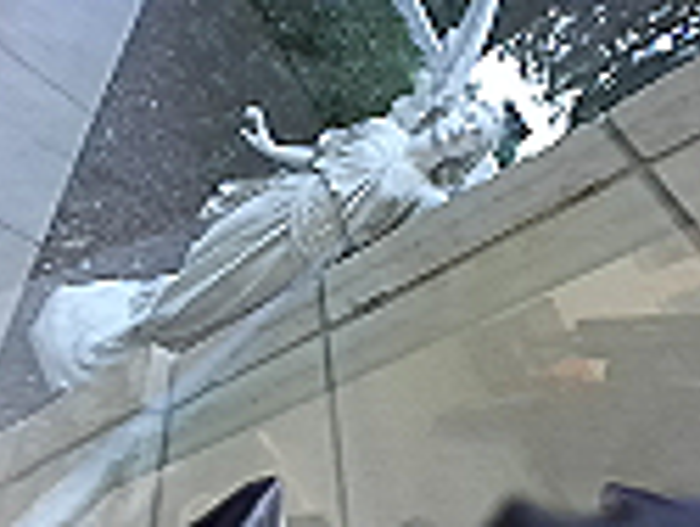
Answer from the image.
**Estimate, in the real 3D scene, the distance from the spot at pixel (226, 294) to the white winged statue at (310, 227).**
around 24.0 centimetres

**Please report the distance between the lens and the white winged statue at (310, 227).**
around 99.9 centimetres

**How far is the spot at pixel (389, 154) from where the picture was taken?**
around 104.7 centimetres

